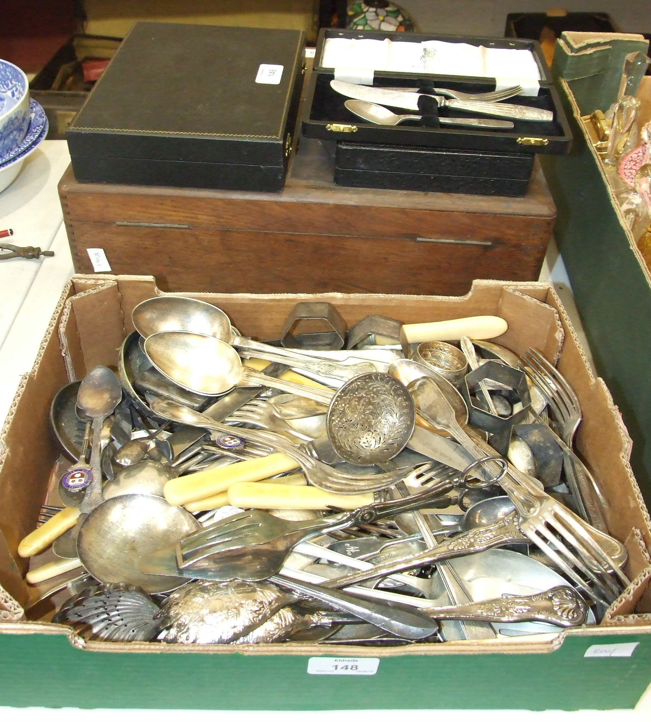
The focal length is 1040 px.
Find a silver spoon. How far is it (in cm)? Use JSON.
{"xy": [222, 331], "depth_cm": 81.9}
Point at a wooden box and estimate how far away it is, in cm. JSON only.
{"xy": [308, 232], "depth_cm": 87.7}
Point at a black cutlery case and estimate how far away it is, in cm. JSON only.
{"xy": [429, 128], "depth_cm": 83.6}
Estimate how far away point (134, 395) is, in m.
0.77
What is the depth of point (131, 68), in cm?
92.0
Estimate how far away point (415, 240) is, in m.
0.88
